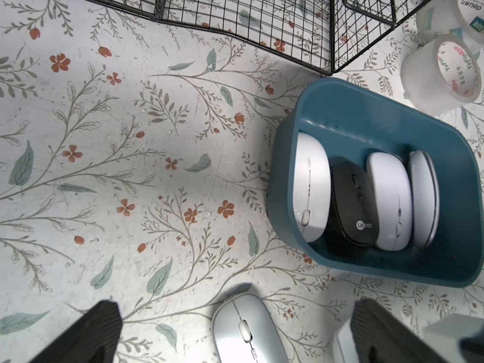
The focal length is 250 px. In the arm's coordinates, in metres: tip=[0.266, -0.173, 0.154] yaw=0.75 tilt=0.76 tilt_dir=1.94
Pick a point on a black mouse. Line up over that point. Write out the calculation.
Black mouse: at (352, 211)
Where the gripper would land: (181, 266)
Gap right in the image ~ 0.169 m
Gap up in the image ~ 0.048 m
Image right, in the arm's axes = (cos(yaw), sin(yaw)) = (cos(0.75), sin(0.75)) = (0.732, 0.682)
Image up, in the arm's axes = (-sin(yaw), cos(yaw)) = (-0.682, 0.732)
Move = gap right * image right + gap up * image up = 0.169 * (0.732, 0.682) + 0.048 * (-0.682, 0.732) = (0.091, 0.150) m
Goal = tip + move = (0.266, -0.173) + (0.091, 0.150) = (0.357, -0.023) m
Distance to move = sqrt(0.091**2 + 0.150**2) = 0.175 m
Lined up already (within 0.02 m)? 0.175 >= 0.02, so no
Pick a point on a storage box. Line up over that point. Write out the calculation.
Storage box: at (377, 103)
Where the gripper would land: (181, 266)
Gap right in the image ~ 0.185 m
Gap up in the image ~ 0.149 m
Image right, in the arm's axes = (cos(yaw), sin(yaw)) = (cos(0.75), sin(0.75)) = (0.732, 0.682)
Image up, in the arm's axes = (-sin(yaw), cos(yaw)) = (-0.682, 0.732)
Move = gap right * image right + gap up * image up = 0.185 * (0.732, 0.682) + 0.149 * (-0.682, 0.732) = (0.034, 0.235) m
Goal = tip + move = (0.266, -0.173) + (0.034, 0.235) = (0.300, 0.062) m
Distance to move = sqrt(0.034**2 + 0.235**2) = 0.237 m
Lined up already (within 0.02 m)? 0.237 >= 0.02, so no
